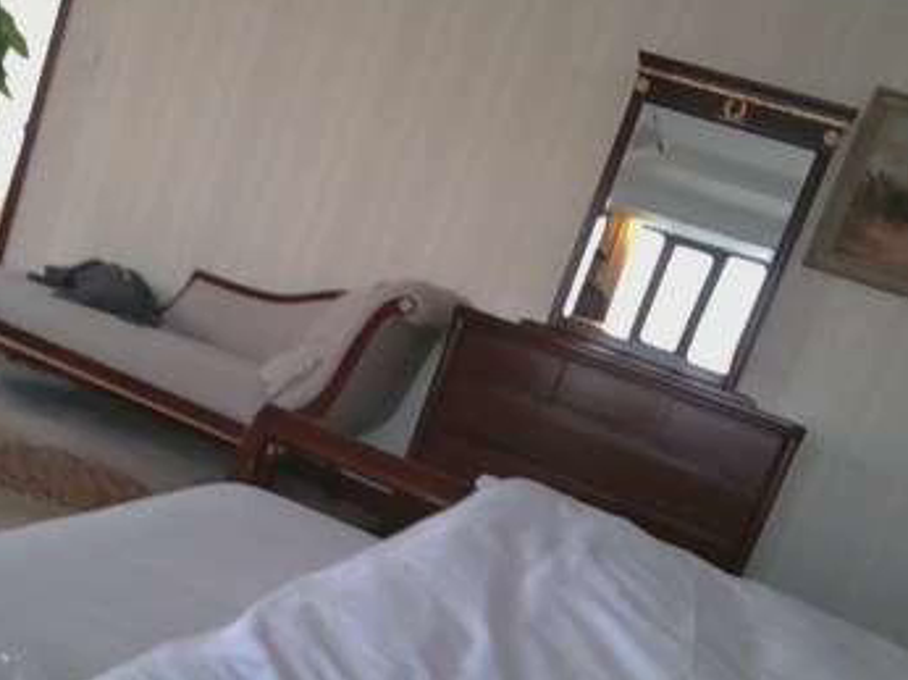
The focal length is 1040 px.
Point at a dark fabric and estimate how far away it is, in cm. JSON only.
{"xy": [103, 284], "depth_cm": 387.2}
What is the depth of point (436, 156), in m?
3.772
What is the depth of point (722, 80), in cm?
335.6
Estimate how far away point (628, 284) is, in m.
3.576
